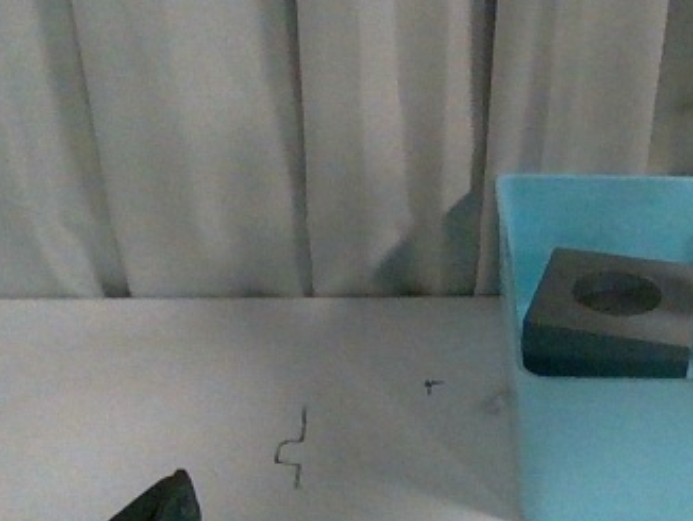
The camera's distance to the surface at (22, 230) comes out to 621 mm.
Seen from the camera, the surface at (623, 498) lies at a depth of 404 mm.
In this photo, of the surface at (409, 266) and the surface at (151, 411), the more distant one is the surface at (409, 266).
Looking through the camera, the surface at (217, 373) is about 564 mm away.
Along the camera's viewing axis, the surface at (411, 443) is 493 mm out.
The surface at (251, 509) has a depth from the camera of 457 mm.
